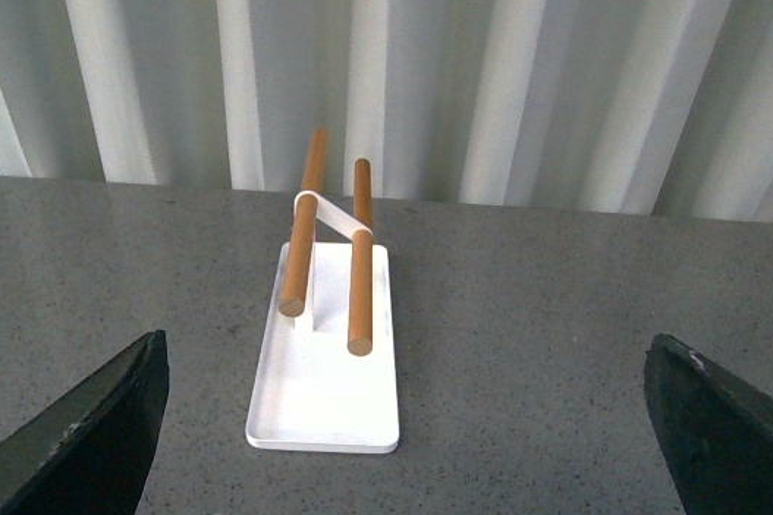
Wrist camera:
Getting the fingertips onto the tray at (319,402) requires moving 1 inch to the left, 10 inches down and 9 inches forward.
